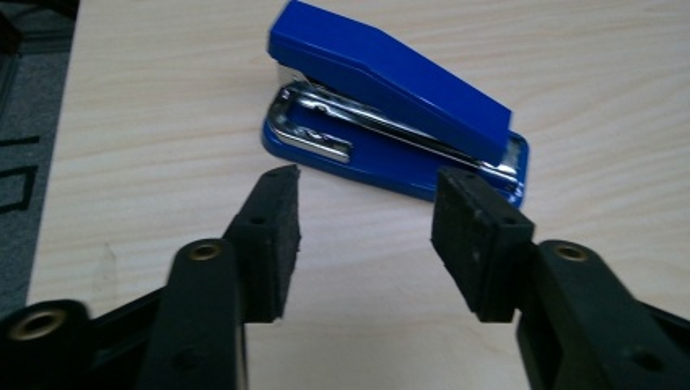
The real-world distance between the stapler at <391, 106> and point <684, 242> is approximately 162 mm.
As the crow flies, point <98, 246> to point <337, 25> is 144 mm.
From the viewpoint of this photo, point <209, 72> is 205 mm away.
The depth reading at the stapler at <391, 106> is 151 mm.
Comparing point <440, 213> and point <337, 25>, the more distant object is point <337, 25>.
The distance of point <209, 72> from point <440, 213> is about 165 mm.
